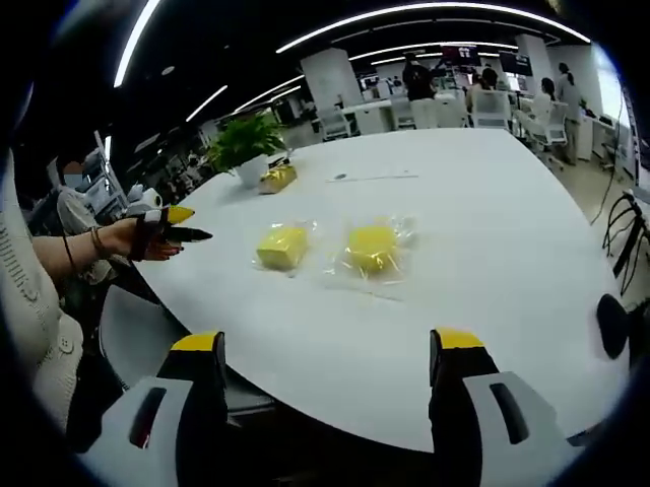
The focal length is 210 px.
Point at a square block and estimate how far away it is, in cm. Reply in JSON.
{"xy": [281, 247], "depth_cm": 39.0}
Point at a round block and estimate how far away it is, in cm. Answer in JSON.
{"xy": [373, 247], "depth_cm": 31.6}
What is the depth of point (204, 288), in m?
0.44
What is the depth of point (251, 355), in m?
0.27
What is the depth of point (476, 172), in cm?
45.3
